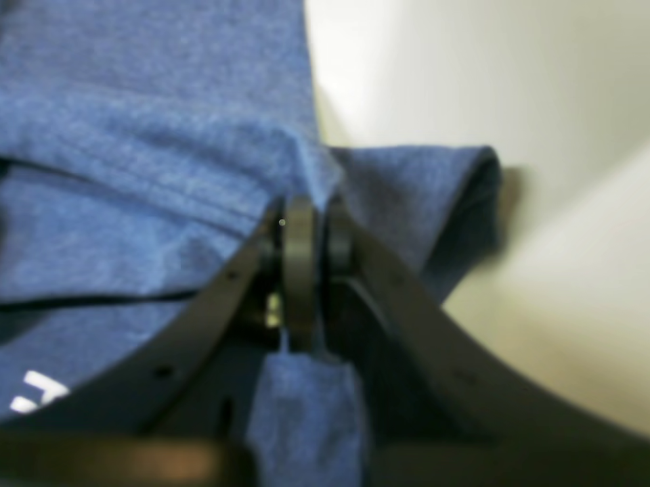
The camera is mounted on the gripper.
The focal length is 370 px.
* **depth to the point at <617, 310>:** 14 cm.
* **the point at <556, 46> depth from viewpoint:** 14 cm.
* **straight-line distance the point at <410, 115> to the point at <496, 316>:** 9 cm.
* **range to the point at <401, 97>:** 15 cm.
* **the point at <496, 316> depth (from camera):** 15 cm.
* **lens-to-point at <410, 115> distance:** 15 cm.
